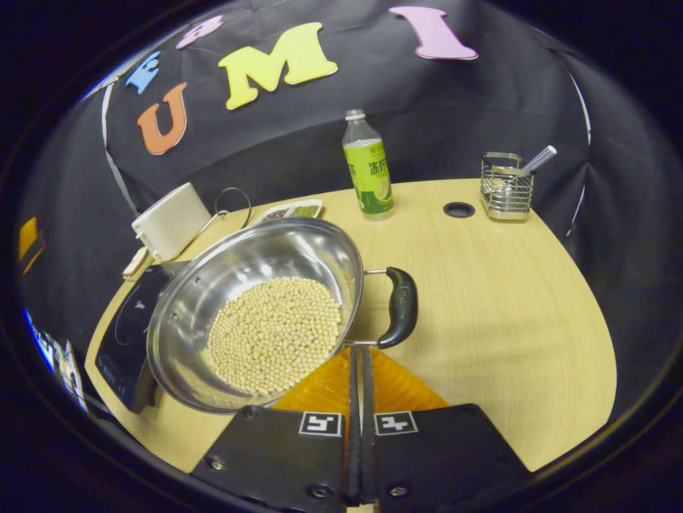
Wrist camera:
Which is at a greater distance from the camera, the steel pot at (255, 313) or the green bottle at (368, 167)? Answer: the green bottle
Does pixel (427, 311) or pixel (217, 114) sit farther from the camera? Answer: pixel (217, 114)
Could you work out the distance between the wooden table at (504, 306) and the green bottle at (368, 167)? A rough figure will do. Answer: about 285 mm
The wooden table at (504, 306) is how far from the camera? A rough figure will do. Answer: about 189 mm
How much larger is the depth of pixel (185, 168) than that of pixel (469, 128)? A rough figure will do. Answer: about 181 mm
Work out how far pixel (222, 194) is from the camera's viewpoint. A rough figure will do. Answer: about 694 mm
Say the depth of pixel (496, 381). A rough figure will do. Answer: about 133 mm
